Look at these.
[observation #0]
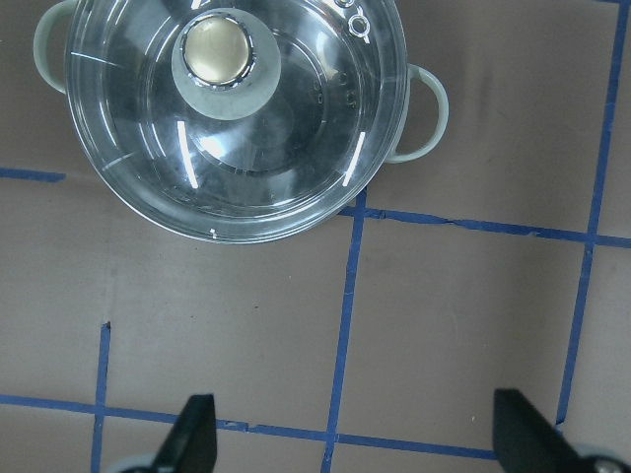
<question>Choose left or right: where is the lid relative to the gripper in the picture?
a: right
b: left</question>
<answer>b</answer>
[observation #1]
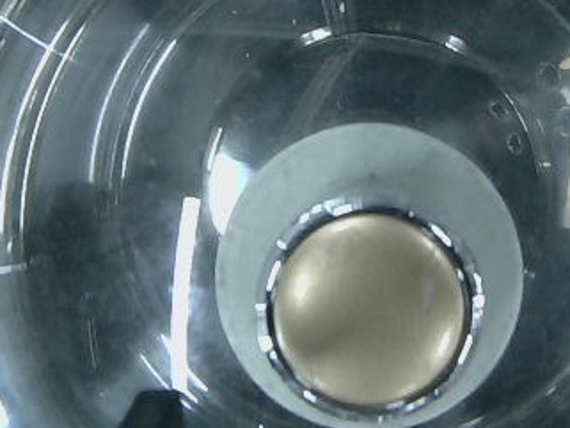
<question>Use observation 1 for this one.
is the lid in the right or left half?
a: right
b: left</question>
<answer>a</answer>
